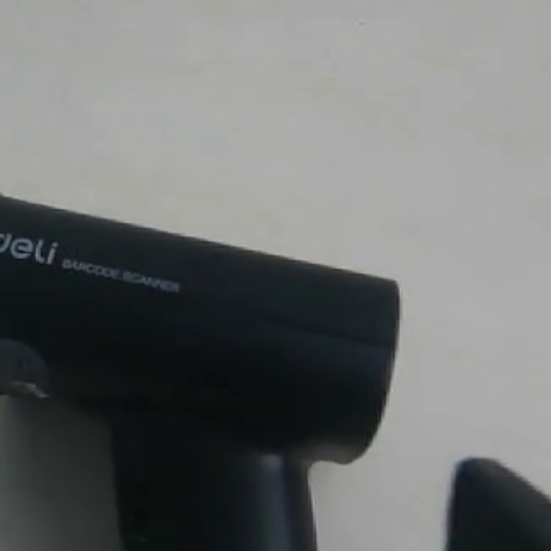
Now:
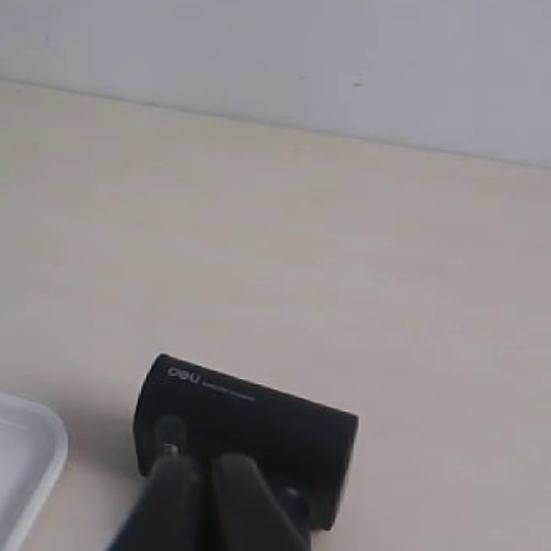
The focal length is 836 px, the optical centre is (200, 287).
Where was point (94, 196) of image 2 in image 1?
out of view
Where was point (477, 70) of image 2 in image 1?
out of view
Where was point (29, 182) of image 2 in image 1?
out of view
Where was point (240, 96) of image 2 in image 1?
out of view
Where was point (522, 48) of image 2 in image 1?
out of view
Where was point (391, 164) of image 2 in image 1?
out of view
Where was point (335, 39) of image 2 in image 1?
out of view
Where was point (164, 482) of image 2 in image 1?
on the gripper
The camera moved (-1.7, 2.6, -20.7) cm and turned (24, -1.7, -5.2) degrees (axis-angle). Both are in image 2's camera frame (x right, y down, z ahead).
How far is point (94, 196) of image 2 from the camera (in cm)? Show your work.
In image 1: out of view, so can't triangulate
Depth by eye ~ 56.1 cm
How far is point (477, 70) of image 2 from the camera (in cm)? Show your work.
In image 1: out of view, so can't triangulate
Depth by eye ~ 54.2 cm
